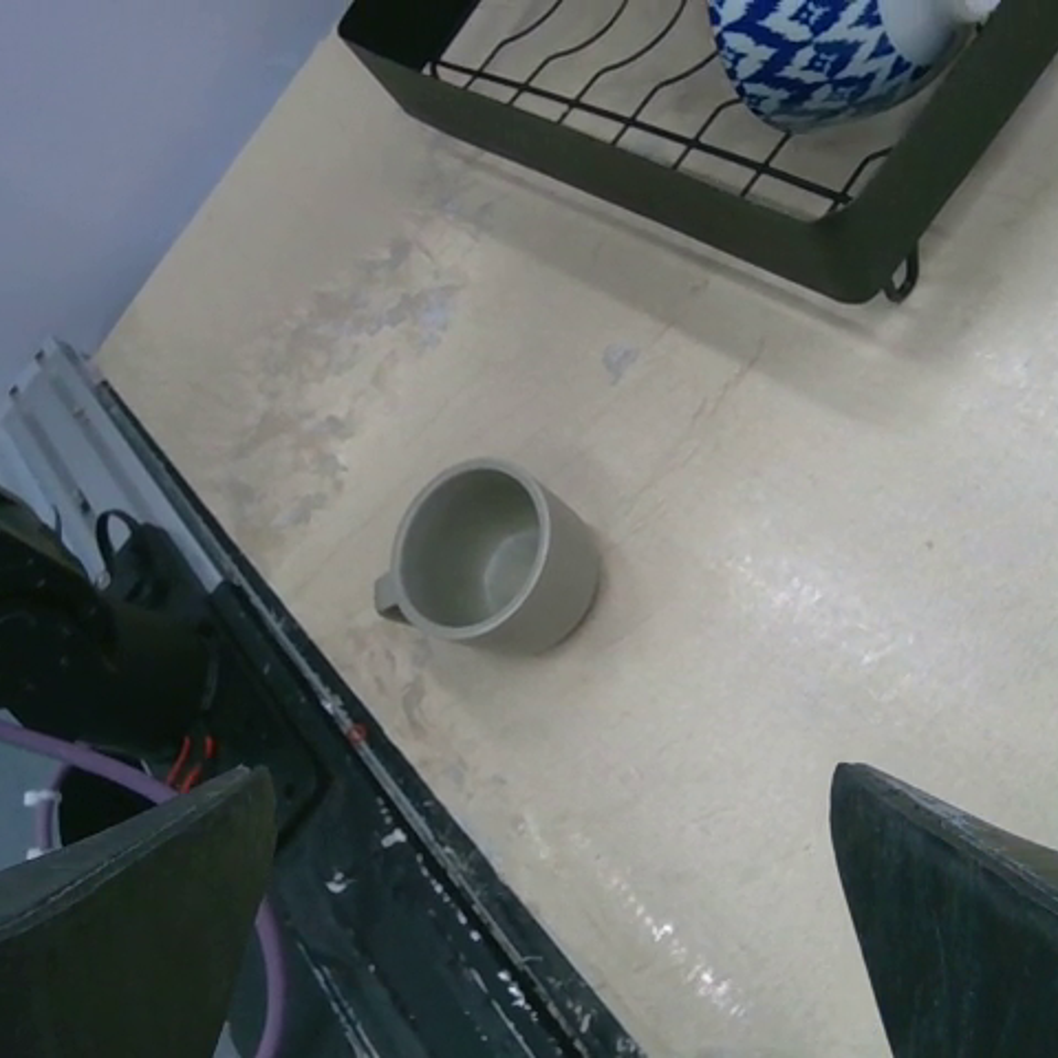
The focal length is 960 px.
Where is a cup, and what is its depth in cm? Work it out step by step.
Position in the image: (486, 583)
Edges: (402, 522), (592, 598)
Size in pixels = sqrt((592 - 402)**2 + (598 - 522)**2) = 205 px
True size ~ 7.6 cm
Distance = focal length * true size / size in pixels = 960 * 7.6 / 205 = 35.6 cm
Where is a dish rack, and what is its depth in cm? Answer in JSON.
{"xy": [578, 87], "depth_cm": 44.3}
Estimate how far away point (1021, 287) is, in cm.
32.1
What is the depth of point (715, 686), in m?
0.332
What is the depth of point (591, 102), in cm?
43.7
